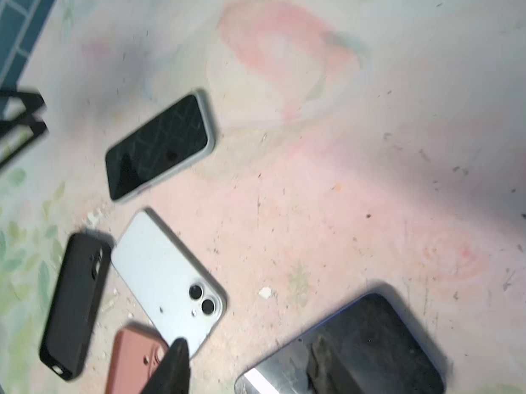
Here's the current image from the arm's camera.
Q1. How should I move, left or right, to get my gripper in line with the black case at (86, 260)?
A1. left

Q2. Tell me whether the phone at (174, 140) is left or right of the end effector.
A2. left

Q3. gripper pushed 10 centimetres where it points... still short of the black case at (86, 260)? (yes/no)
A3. yes

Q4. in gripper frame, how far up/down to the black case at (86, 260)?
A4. down 14.5 centimetres

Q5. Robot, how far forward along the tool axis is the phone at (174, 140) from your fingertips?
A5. 24.5 centimetres

